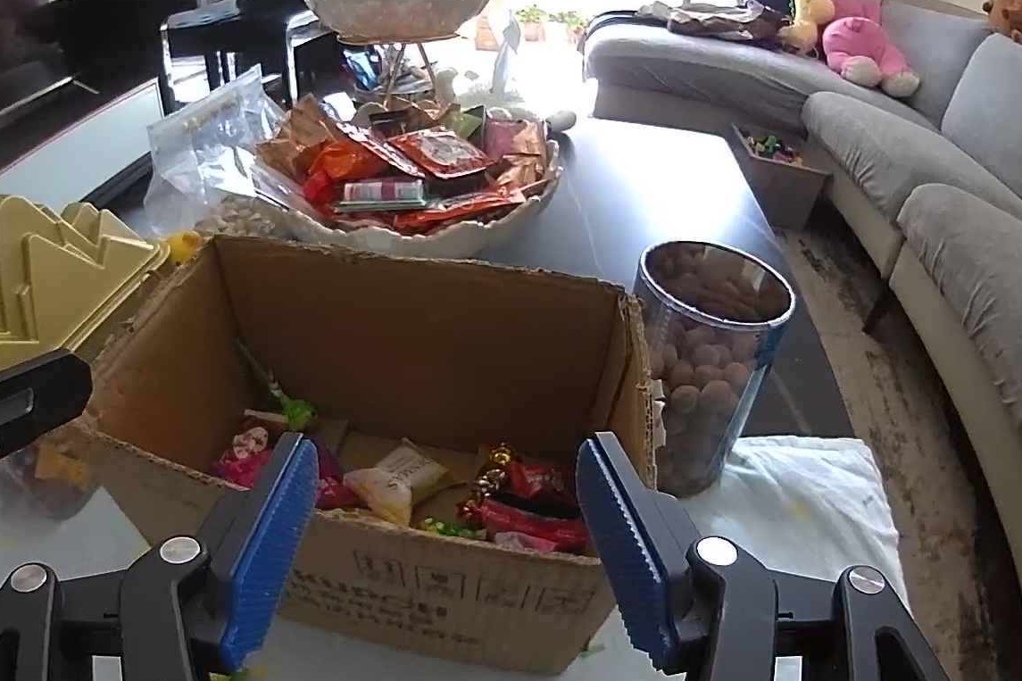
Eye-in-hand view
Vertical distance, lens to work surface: 298 mm.
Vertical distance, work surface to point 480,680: 0 mm.
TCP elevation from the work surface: 192 mm.
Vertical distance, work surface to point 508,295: 138 mm.
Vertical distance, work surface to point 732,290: 114 mm.
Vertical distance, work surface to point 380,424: 23 mm.
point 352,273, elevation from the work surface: 140 mm.
